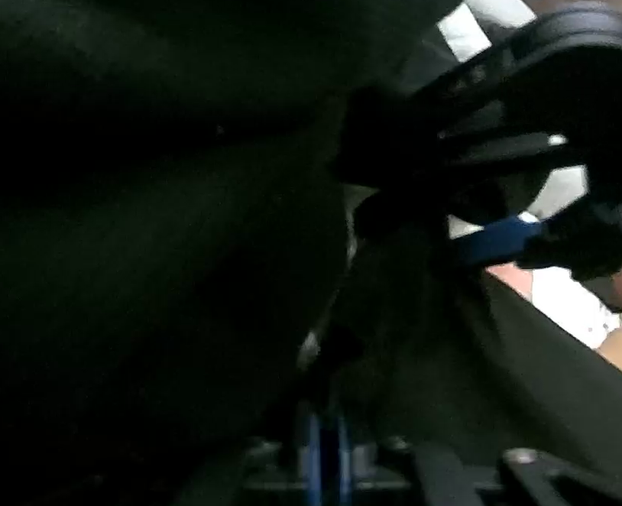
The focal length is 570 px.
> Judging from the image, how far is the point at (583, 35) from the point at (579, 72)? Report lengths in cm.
1.0 cm
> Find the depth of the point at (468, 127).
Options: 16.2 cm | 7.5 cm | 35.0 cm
16.2 cm
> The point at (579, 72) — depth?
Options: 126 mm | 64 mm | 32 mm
126 mm
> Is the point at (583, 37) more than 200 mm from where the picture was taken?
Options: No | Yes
No
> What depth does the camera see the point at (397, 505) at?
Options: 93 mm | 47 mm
93 mm
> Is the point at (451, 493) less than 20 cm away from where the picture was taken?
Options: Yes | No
Yes
